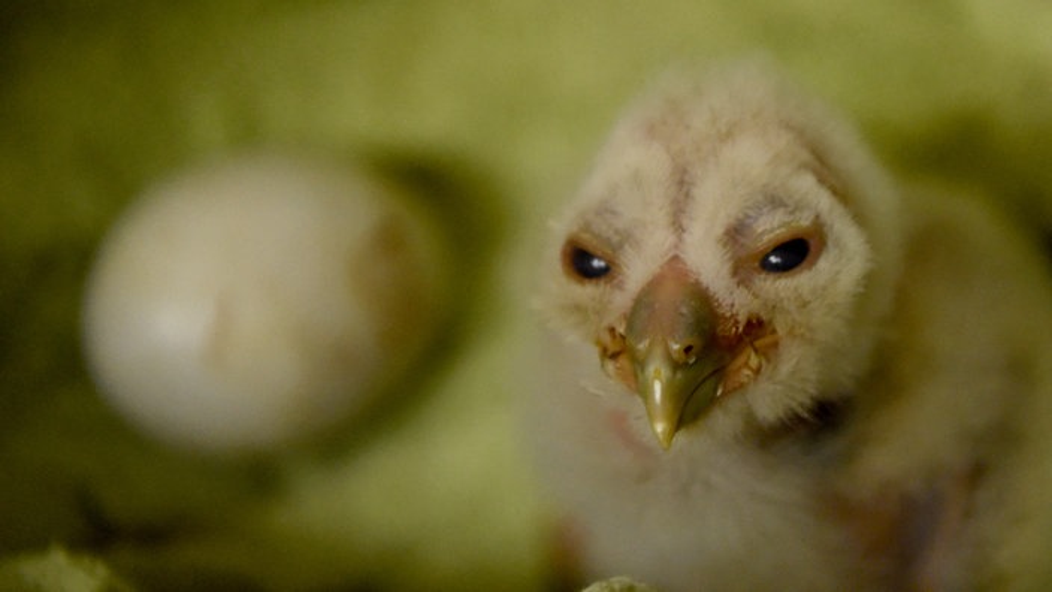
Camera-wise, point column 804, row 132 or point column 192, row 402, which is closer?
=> point column 804, row 132
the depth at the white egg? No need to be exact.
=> about 184 millimeters
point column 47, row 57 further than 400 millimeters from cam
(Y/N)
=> N
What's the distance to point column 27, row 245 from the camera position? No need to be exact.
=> about 207 millimeters
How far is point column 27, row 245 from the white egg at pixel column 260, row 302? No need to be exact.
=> about 41 millimeters
